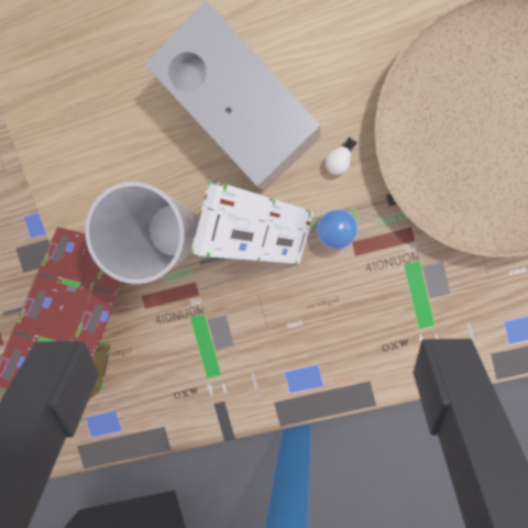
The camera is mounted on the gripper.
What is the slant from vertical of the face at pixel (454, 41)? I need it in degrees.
66°
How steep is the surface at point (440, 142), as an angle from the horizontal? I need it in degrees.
0°
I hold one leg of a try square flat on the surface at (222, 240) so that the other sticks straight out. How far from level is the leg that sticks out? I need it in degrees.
27°
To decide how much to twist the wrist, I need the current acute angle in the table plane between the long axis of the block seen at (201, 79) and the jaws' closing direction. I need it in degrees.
47°
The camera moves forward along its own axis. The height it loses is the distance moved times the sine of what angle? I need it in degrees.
81°
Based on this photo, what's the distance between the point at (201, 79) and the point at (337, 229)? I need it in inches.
7 in
